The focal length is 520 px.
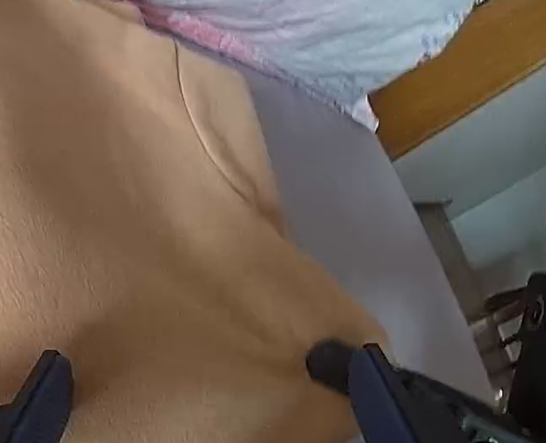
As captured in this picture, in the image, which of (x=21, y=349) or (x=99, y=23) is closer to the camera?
(x=21, y=349)

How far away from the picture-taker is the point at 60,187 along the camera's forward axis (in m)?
0.158

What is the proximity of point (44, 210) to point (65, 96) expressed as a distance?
6.4 cm

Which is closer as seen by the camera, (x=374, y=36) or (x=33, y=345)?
(x=33, y=345)

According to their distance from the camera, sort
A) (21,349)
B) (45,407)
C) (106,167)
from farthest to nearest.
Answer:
(106,167) > (21,349) > (45,407)

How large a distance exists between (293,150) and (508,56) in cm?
143.3

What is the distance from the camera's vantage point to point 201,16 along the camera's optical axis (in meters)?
0.371

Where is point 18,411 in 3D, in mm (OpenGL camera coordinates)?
(-49, -37, -87)

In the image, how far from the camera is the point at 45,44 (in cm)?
19.8

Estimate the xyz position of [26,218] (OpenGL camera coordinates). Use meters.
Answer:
(-0.072, 0.001, -0.140)

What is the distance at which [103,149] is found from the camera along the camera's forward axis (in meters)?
0.191

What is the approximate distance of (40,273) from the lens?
0.443ft

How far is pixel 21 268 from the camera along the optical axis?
132 millimetres

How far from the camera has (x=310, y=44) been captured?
443 mm

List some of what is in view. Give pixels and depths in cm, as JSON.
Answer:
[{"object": "tan fleece garment", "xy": [82, 215], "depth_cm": 15.9}]

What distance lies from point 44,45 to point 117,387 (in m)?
0.146

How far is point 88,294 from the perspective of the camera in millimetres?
143

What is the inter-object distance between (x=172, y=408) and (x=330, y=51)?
1.285 ft
